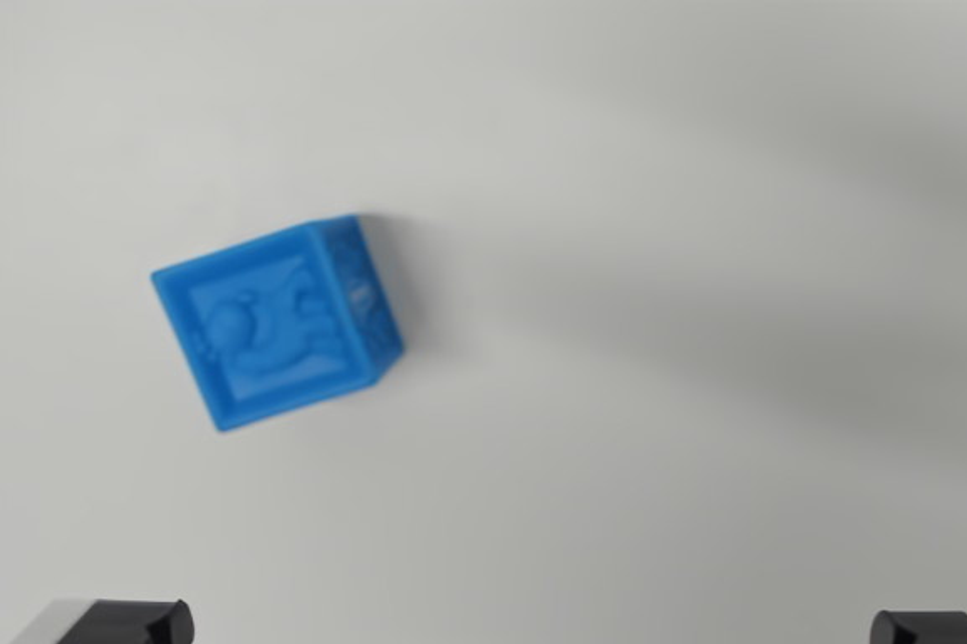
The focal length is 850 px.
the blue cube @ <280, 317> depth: 26.9 cm
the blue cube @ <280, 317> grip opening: 6.8 cm
